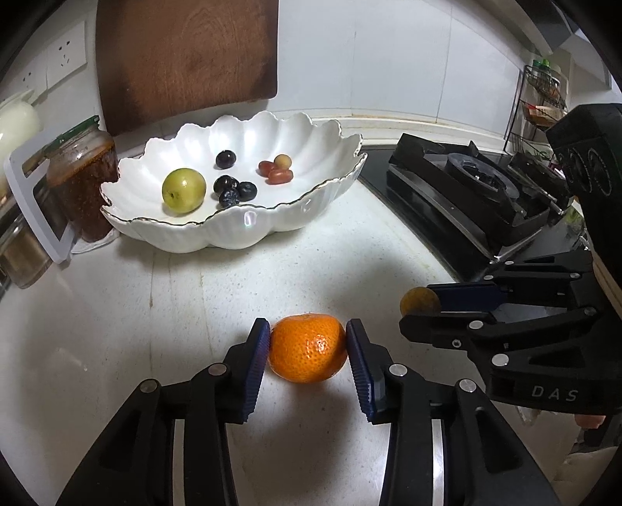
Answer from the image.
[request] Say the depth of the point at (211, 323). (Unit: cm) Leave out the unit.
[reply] 16
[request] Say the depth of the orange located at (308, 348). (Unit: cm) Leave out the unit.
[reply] 11
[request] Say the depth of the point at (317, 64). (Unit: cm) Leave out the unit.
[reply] 30
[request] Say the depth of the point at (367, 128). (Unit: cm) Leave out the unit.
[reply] 41
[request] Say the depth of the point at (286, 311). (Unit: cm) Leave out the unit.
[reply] 17
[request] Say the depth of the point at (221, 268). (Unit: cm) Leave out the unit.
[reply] 19
